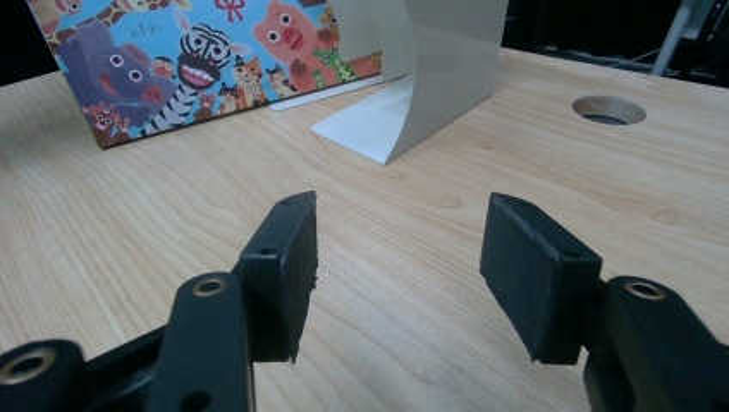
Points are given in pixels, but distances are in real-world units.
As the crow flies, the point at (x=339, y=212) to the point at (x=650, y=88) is 28.9 cm.
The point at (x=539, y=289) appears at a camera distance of 7.8 cm.
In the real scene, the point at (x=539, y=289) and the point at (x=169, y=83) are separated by 32.2 cm, point to point.
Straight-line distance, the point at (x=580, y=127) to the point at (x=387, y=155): 14.4 cm.
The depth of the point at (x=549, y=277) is 7.4 cm.
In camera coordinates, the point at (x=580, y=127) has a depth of 27.0 cm.
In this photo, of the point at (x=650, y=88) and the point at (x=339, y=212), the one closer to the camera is the point at (x=339, y=212).
